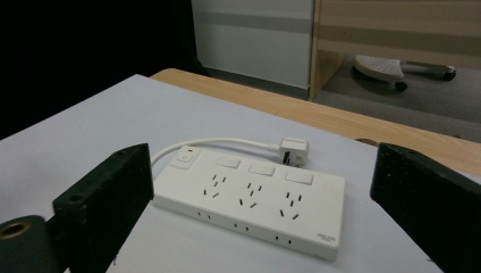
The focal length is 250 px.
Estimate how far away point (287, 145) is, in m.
0.308
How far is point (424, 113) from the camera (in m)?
1.346
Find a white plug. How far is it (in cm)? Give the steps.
Position in the image: (294, 146)
Opposite edges: (279, 152), (307, 152)
Apparent span = 307 − 279 = 28 px
Real span ≈ 3.5 cm
Depth = focal length × real span ÷ apparent span = 250 × 3.5 ÷ 28 = 31.2 cm
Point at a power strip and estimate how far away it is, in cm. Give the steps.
Position in the image: (276, 201)
Opposite edges: (156, 177), (340, 219)
Apparent span = √((340 − 156)² + (219 − 177)²) = 189 px
Real span ≈ 21.0 cm
Depth = focal length × real span ÷ apparent span = 250 × 21.0 ÷ 189 = 27.8 cm
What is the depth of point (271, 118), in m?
0.412
